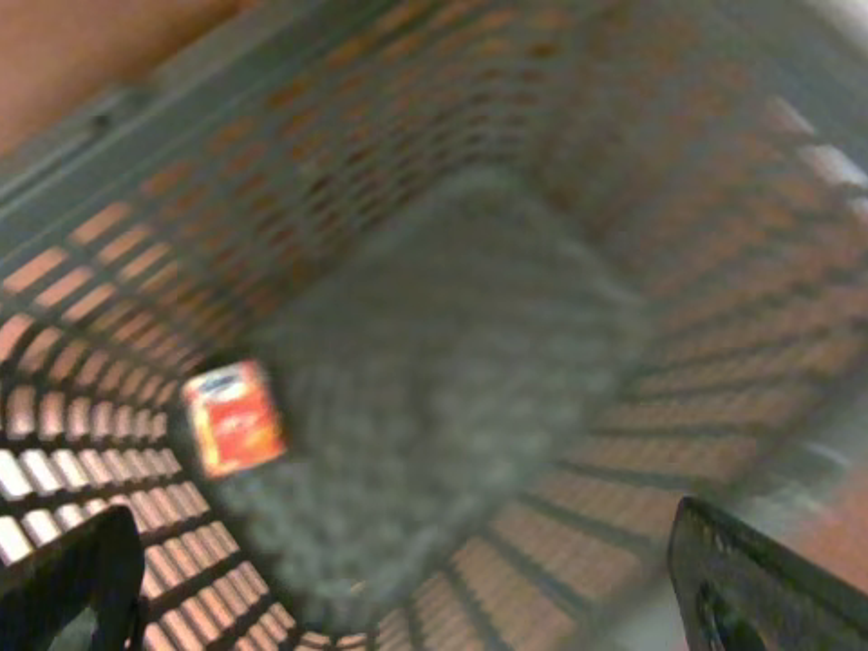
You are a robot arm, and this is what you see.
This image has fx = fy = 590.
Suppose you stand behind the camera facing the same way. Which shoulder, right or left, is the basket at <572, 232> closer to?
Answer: right
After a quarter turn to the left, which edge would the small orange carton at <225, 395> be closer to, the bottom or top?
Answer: bottom
